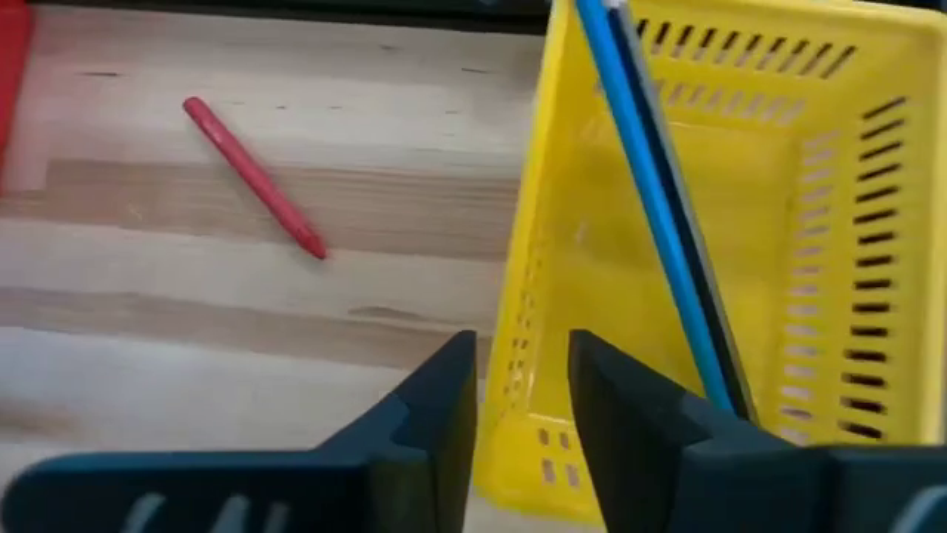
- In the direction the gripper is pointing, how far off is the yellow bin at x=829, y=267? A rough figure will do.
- 5 cm in the pointing direction.
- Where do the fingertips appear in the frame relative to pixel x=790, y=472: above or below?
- The fingertips appear above pixel x=790, y=472 in the frame.
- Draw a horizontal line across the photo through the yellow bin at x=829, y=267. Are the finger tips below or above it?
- The finger tips appear below the yellow bin at x=829, y=267 in the photo.
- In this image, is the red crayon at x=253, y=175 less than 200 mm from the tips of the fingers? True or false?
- true
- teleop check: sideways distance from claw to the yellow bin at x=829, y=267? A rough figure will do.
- Maybe 10 cm right.
